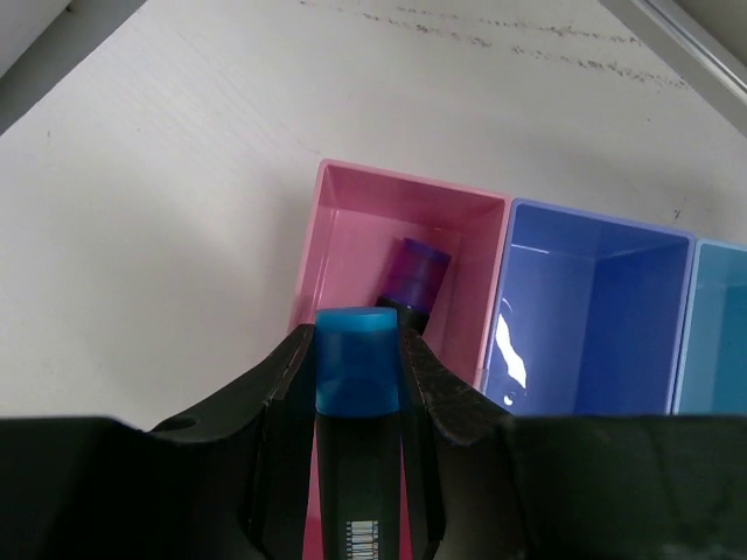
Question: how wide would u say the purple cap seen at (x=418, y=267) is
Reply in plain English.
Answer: Edge to edge, the purple cap seen at (x=418, y=267) spans 0.025 m.

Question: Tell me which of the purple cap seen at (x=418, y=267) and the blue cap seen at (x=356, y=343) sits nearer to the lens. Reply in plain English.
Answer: Between the purple cap seen at (x=418, y=267) and the blue cap seen at (x=356, y=343), the one closer to the camera is the blue cap.

